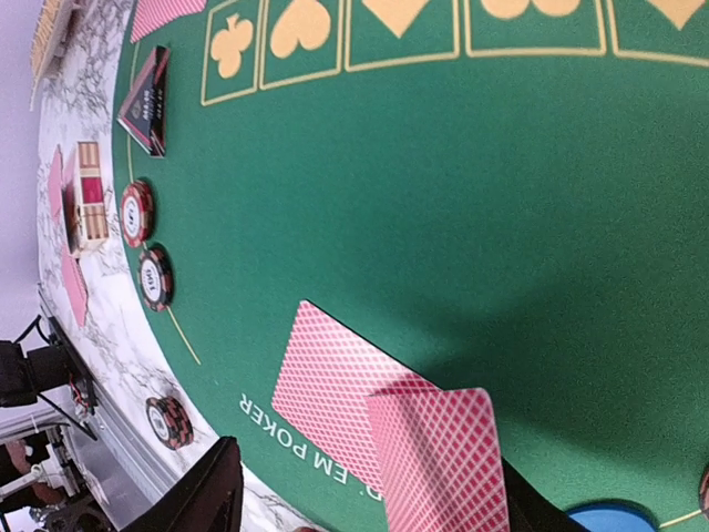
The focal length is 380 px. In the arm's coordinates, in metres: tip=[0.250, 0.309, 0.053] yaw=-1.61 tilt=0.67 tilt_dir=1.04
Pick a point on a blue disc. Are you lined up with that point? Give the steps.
Blue disc: pixel (604, 515)
Where the gripper would land, going straight down: (417, 393)
Gap right in the image ~ 0.076 m
Gap up in the image ~ -0.033 m
Image right, in the arm's axes = (cos(yaw), sin(yaw)) = (cos(-1.61), sin(-1.61)) = (-0.039, -0.999)
Image up, in the arm's axes = (-sin(yaw), cos(yaw)) = (0.999, -0.039)
Move = gap right * image right + gap up * image up = 0.076 * (-0.039, -0.999) + (-0.033) * (0.999, -0.039) = (-0.036, -0.075) m
New position = tip + move = (0.250, 0.309) + (-0.036, -0.075) = (0.214, 0.234) m
Length of the move = sqrt((-0.036)**2 + (-0.075)**2) = 0.083 m
Lined up (within 0.02 m)? 0.083 >= 0.02, so no
